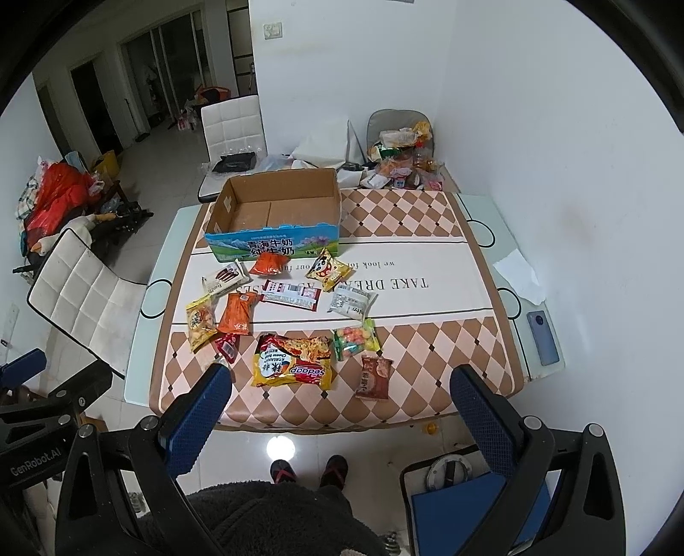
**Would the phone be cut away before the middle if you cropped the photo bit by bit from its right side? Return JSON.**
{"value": "yes"}

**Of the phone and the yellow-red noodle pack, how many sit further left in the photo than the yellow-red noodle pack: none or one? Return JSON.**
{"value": "none"}

